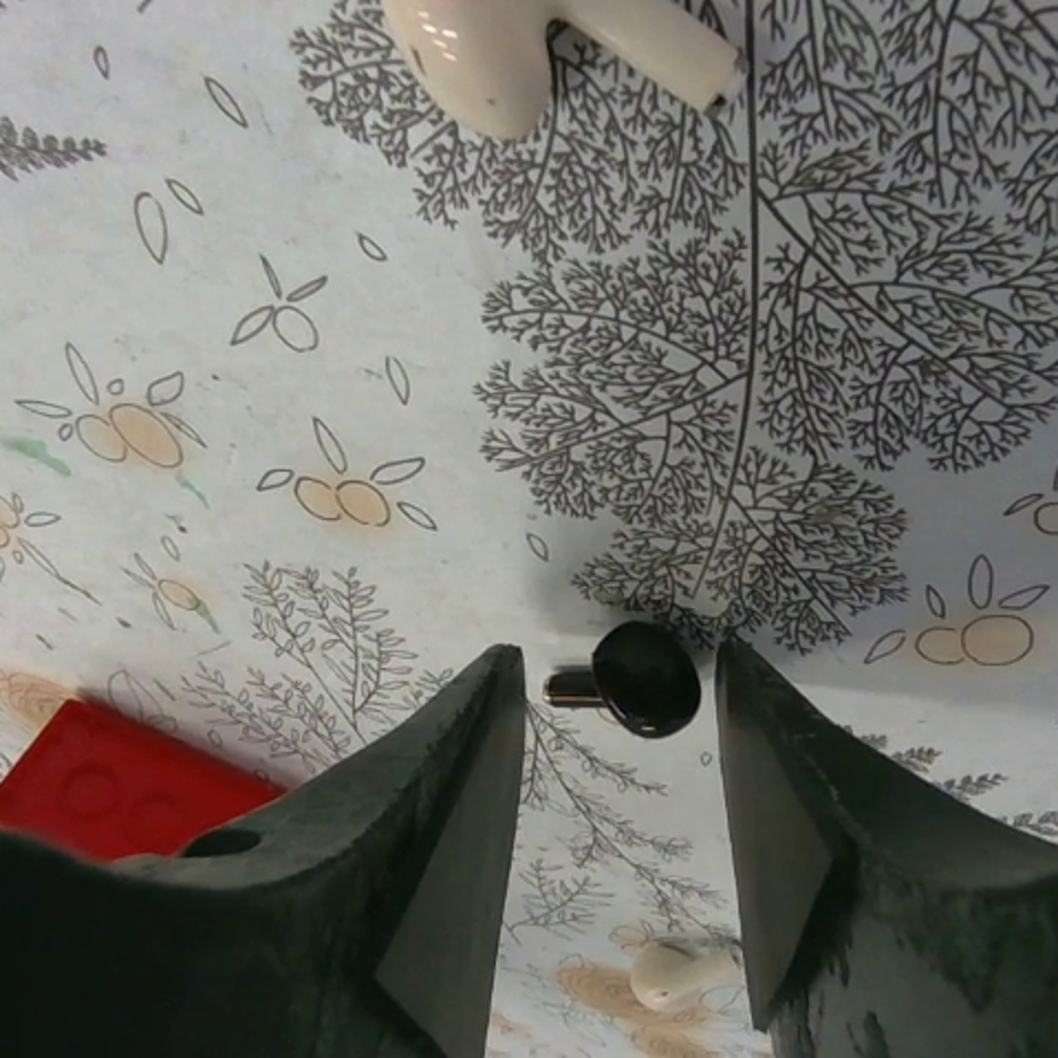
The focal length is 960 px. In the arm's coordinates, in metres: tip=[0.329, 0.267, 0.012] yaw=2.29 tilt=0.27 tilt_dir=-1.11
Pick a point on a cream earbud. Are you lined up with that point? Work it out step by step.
Cream earbud: pixel (474, 49)
Spot straight below the gripper: (618, 656)
Offset right in the image ≈ -0.011 m
Offset up in the image ≈ 0.091 m
Image right, in the arm's axes = (cos(yaw), sin(yaw)) = (cos(2.29), sin(2.29)) = (-0.659, 0.752)
Image up, in the arm's axes = (-sin(yaw), cos(yaw)) = (-0.752, -0.659)
Move = offset right * image right + offset up * image up = -0.011 * (-0.659, 0.752) + 0.091 * (-0.752, -0.659) = (-0.061, -0.068) m
New position = tip + move = (0.329, 0.267) + (-0.061, -0.068) = (0.268, 0.199) m
Length of the move = sqrt((-0.061)^2 + (-0.068)^2) = 0.091 m
Lined up (within 0.02 m)? 0.091 >= 0.02, so no
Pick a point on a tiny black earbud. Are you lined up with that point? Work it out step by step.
Tiny black earbud: pixel (638, 682)
Spot straight below the gripper: (618, 656)
Offset right in the image ≈ 0.004 m
Offset up in the image ≈ -0.002 m
Image right, in the arm's axes = (cos(yaw), sin(yaw)) = (cos(2.29), sin(2.29)) = (-0.659, 0.752)
Image up, in the arm's axes = (-sin(yaw), cos(yaw)) = (-0.752, -0.659)
Move = offset right * image right + offset up * image up = 0.004 * (-0.659, 0.752) + (-0.002) * (-0.752, -0.659) = (-0.001, 0.004) m
New position = tip + move = (0.329, 0.267) + (-0.001, 0.004) = (0.328, 0.271) m
Length of the move = sqrt((-0.001)^2 + 0.004^2) = 0.004 m
Lined up (within 0.02 m)? 0.004 < 0.02, so yes
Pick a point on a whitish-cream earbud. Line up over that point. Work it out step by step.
Whitish-cream earbud: pixel (671, 975)
Spot straight below the gripper: (618, 656)
Offset right in the image ≈ 0.012 m
Offset up in the image ≈ -0.122 m
Image right, in the arm's axes = (cos(yaw), sin(yaw)) = (cos(2.29), sin(2.29)) = (-0.659, 0.752)
Image up, in the arm's axes = (-sin(yaw), cos(yaw)) = (-0.752, -0.659)
Move = offset right * image right + offset up * image up = 0.012 * (-0.659, 0.752) + (-0.122) * (-0.752, -0.659) = (0.084, 0.089) m
New position = tip + move = (0.329, 0.267) + (0.084, 0.089) = (0.413, 0.356) m
Length of the move = sqrt(0.084^2 + 0.089^2) = 0.122 m
Lined up before moving (within 0.02 m)? 0.122 >= 0.02, so no
